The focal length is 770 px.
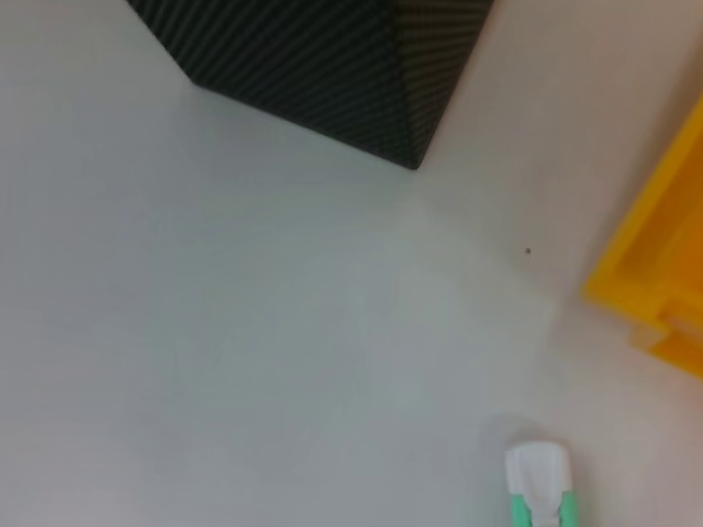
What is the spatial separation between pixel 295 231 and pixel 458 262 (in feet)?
0.149

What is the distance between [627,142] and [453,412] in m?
0.085

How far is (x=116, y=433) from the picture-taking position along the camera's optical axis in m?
0.209

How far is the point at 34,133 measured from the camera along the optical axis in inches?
8.95

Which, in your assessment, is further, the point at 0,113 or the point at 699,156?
the point at 0,113

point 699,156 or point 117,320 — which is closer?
point 699,156

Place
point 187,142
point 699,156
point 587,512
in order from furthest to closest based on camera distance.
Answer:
point 187,142 > point 587,512 > point 699,156

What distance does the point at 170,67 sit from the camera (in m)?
0.226

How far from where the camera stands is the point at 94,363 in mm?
213

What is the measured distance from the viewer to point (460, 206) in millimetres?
208

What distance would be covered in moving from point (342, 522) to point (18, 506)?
0.285 ft

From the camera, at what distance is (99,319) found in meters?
0.215

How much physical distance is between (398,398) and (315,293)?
3.6 cm

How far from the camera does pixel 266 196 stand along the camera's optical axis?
21.5 centimetres

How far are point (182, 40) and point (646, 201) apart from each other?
0.117m

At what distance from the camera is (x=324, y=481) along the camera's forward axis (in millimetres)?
200

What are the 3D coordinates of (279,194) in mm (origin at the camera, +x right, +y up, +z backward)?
(-20, 19, -215)

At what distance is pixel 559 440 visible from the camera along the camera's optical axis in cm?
19.4

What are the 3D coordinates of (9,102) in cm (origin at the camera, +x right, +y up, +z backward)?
(-10.0, 4.7, -23.0)

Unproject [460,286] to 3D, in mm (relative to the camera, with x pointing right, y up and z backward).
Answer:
(29, -6, -204)

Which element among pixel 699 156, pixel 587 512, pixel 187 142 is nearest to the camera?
pixel 699 156
